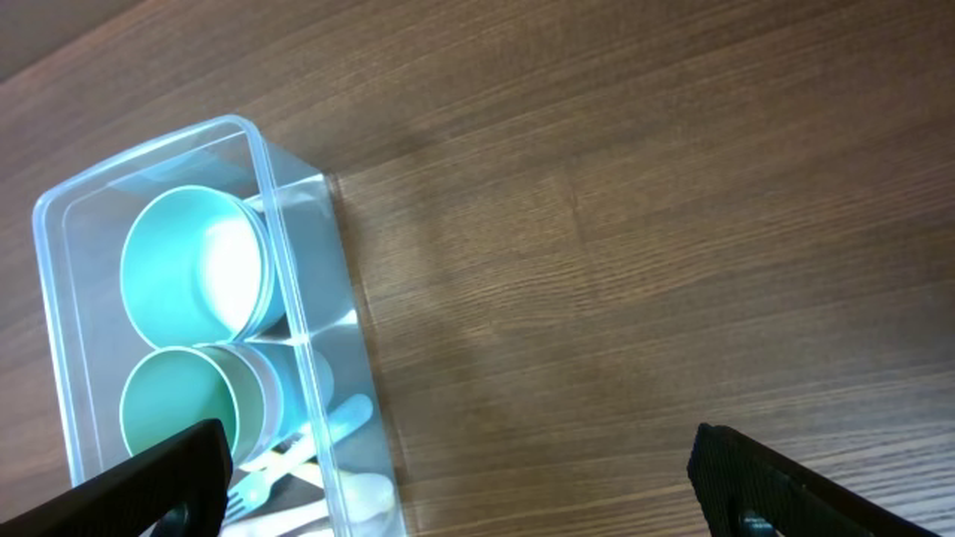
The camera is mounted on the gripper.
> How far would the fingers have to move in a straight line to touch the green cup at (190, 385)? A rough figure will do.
about 0.26 m
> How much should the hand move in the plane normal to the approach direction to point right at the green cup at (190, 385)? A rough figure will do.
left by 0.17 m and down by 0.11 m
